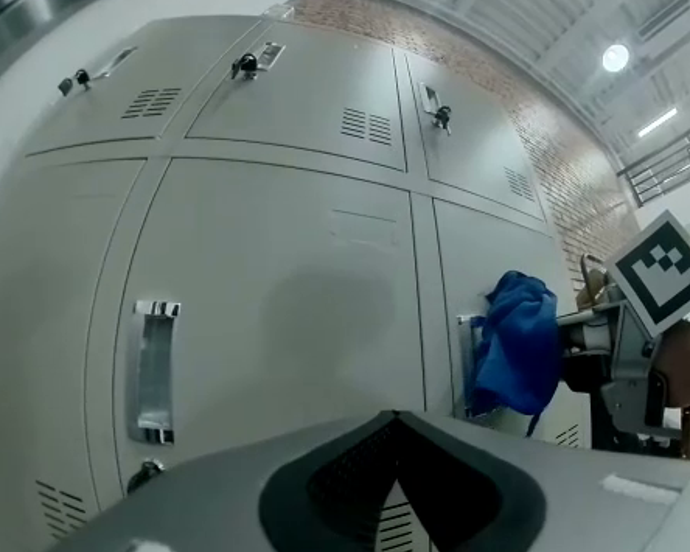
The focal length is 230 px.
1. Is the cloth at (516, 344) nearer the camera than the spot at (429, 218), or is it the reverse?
the cloth at (516, 344)
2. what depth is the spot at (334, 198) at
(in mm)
239 mm
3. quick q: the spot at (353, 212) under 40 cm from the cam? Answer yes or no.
yes
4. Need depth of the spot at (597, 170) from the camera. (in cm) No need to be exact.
227 cm
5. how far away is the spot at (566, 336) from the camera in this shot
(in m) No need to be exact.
0.13 m
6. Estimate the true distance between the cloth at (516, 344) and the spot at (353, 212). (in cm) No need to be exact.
20 cm
